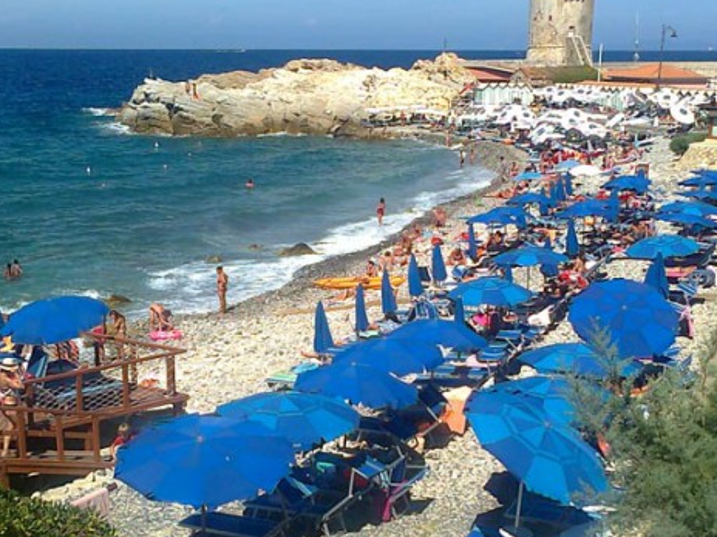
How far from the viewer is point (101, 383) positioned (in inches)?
497

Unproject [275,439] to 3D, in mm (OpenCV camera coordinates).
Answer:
(-816, 1685, 8843)

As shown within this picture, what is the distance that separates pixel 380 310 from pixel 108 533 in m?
13.6

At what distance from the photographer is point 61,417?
11.3m

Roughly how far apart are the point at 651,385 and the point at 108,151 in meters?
53.4

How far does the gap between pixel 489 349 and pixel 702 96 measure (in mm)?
47292

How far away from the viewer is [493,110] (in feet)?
201

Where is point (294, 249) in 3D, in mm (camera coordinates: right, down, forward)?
(-2104, -631, 29533)

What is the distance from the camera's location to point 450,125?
2460 inches

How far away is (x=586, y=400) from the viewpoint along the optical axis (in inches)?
251

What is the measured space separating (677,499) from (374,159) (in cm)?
4766

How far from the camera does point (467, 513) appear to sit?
10.5 metres

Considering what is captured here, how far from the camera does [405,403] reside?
1082 cm

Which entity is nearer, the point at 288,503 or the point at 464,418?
the point at 288,503

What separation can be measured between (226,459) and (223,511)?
2348 mm

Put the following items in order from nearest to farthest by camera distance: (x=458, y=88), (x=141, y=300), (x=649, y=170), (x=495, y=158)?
(x=141, y=300), (x=649, y=170), (x=495, y=158), (x=458, y=88)

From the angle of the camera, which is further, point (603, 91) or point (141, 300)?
point (603, 91)

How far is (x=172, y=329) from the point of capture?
1934 cm

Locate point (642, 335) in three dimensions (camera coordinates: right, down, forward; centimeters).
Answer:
(393, 94, 1269)

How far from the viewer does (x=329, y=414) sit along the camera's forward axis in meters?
9.91

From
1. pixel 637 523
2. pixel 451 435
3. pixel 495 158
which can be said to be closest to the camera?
pixel 637 523

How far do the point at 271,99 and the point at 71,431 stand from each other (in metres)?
57.7
